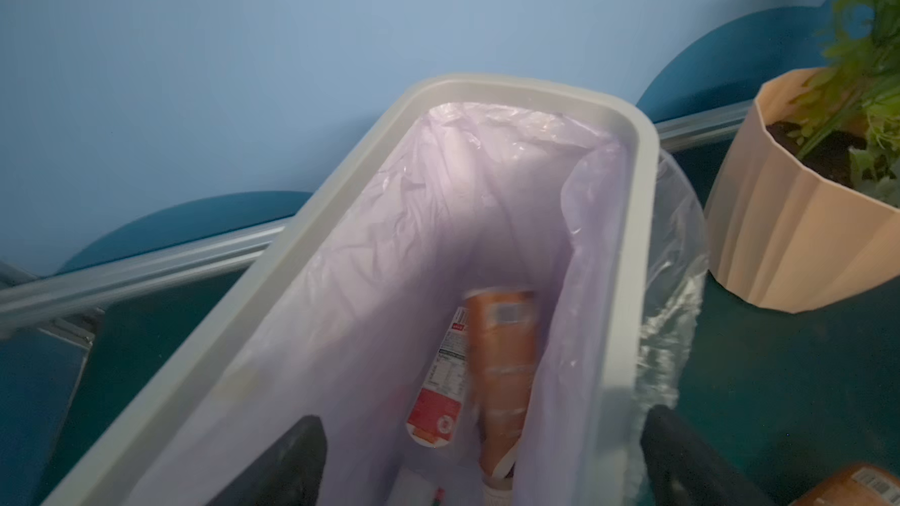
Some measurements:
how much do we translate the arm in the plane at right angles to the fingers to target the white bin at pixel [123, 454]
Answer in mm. Left by 98 mm, down by 7 mm
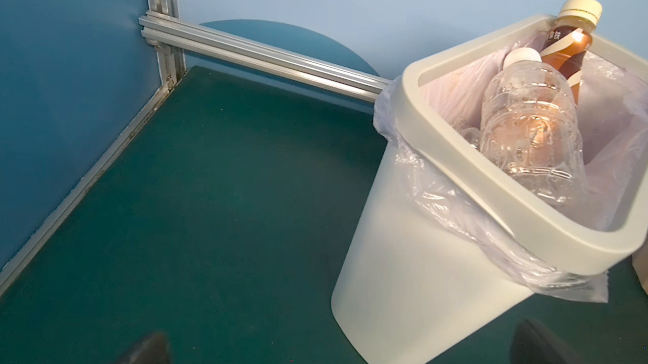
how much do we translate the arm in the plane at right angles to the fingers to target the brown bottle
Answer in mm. Right by 207 mm, up by 30 mm
